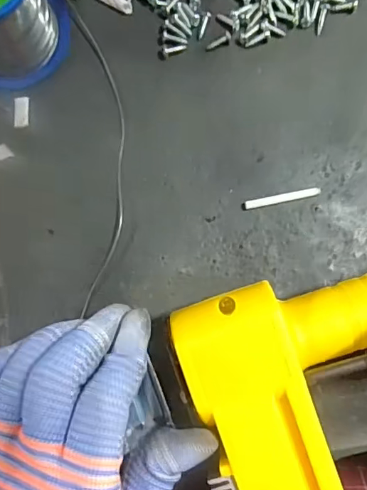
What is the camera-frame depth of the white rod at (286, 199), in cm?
25.1
